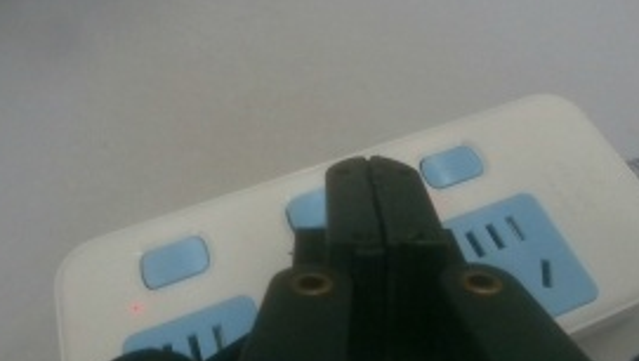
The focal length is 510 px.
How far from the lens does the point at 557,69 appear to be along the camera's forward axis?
213 mm

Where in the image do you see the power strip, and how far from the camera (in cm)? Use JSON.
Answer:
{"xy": [552, 166], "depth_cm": 15.3}

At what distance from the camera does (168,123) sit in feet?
0.659

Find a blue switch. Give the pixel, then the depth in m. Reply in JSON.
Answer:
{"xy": [310, 208], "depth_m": 0.146}

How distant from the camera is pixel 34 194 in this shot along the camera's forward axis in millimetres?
185

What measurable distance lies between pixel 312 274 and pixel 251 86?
5.89 inches

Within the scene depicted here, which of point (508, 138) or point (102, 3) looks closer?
point (508, 138)

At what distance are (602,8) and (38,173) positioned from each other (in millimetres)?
250

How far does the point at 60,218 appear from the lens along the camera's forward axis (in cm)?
18.0

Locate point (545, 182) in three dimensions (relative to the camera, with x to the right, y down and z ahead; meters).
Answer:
(0.067, 0.001, 0.150)

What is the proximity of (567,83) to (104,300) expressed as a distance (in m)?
0.188

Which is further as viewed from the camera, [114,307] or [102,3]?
[102,3]

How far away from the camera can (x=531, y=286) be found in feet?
0.438

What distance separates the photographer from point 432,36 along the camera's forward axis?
0.224 meters

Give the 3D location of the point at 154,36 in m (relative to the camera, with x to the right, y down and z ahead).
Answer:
(-0.073, -0.064, 0.226)

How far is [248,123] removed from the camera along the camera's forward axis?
200 mm

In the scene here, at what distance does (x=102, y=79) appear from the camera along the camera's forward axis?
213 mm

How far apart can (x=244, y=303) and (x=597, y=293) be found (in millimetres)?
91

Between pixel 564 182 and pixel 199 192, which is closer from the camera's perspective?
pixel 564 182
